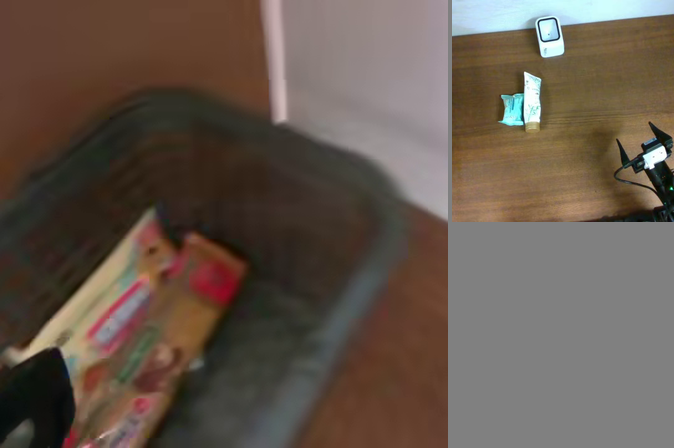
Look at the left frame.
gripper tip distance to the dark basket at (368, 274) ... 0.20 meters
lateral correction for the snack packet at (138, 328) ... left
